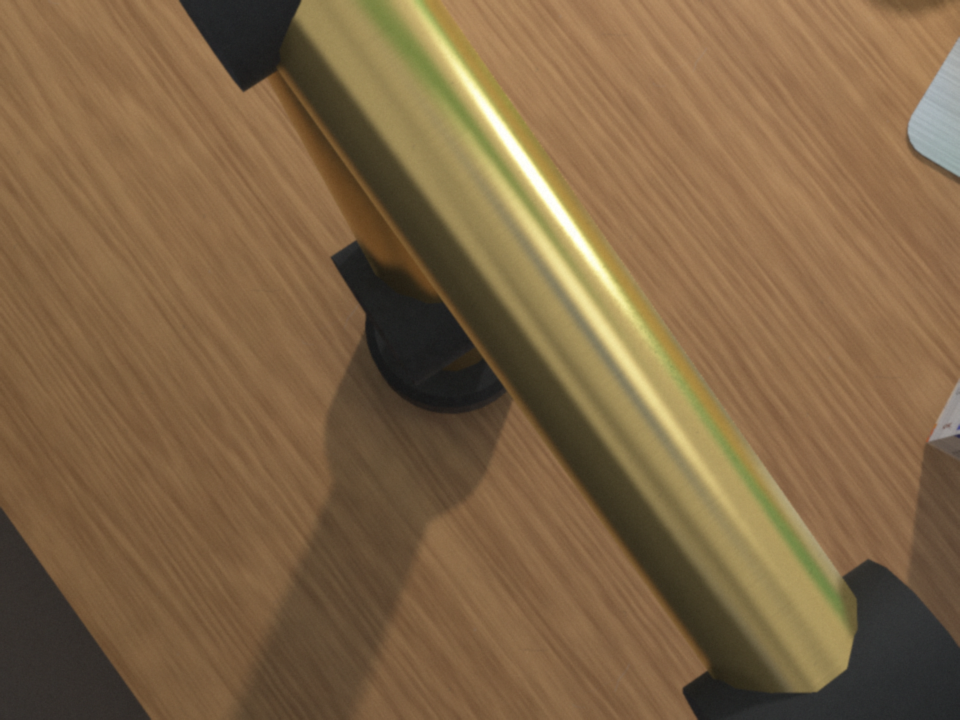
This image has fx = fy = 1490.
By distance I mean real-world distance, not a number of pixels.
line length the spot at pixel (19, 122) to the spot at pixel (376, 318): 26.5 centimeters
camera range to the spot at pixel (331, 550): 63.8 centimeters
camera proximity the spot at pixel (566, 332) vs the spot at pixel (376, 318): The spot at pixel (566, 332)
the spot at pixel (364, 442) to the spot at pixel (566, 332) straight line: 31.3 centimeters
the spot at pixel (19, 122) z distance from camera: 66.3 centimeters
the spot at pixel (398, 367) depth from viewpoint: 61.3 centimeters
